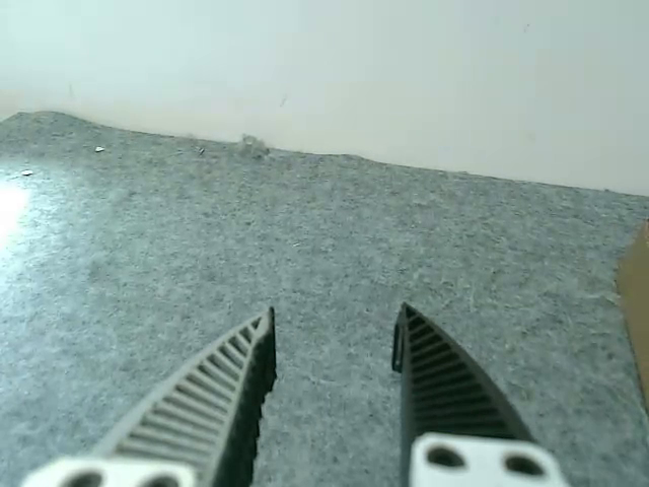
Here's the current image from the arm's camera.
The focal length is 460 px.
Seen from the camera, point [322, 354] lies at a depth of 267mm.
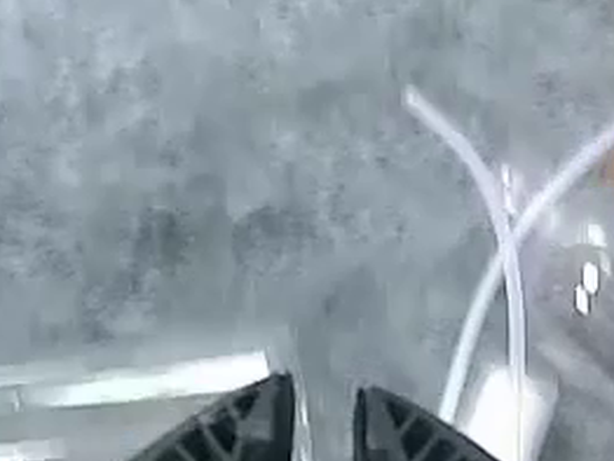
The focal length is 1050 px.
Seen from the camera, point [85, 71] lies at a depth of 277mm.
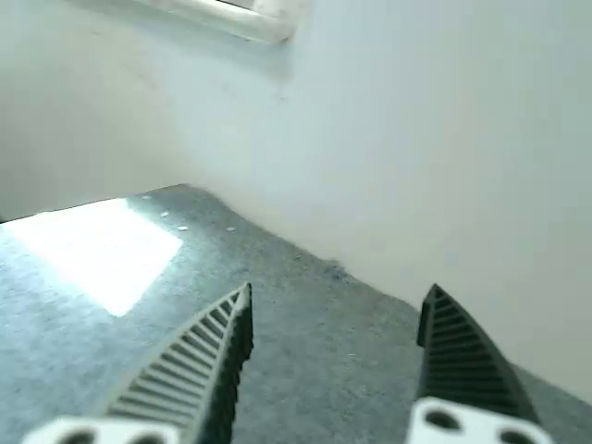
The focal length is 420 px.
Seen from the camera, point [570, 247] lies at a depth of 435mm.
